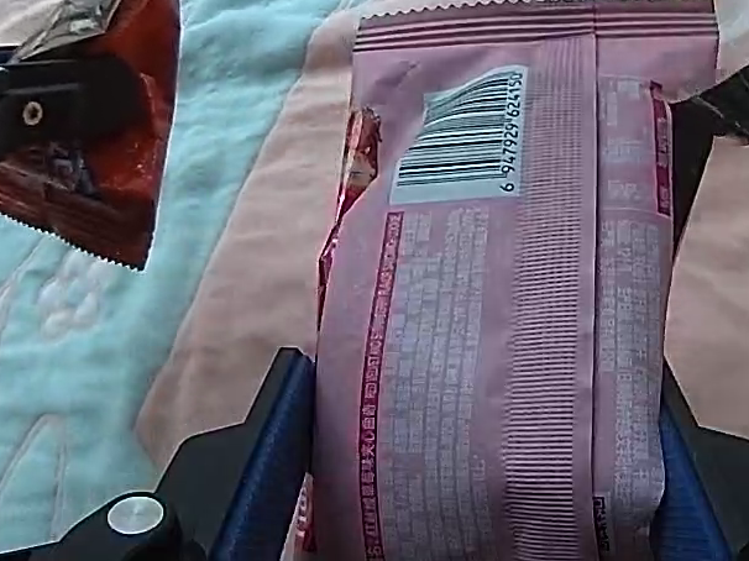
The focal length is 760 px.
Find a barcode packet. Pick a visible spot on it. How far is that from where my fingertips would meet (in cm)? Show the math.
Where the fingertips would meet: at (476, 386), depth ≈ 12.9 cm
Barcode packet: at (527, 292), depth ≈ 11.2 cm
Forward = object depth - fingertip depth = 11.2 - 12.9 = -1.7 cm
Right of the fingertips ≈ 0.7 cm
Down from the fingertips ≈ -1.9 cm
Distance = sqrt(forward^2 + right^2 + down^2) = sqrt((-1.7)^2 + 0.7^2 + (-1.9)^2) = 2.6 cm
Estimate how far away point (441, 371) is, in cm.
10.8
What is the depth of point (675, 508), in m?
0.089
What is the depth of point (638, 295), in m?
0.110
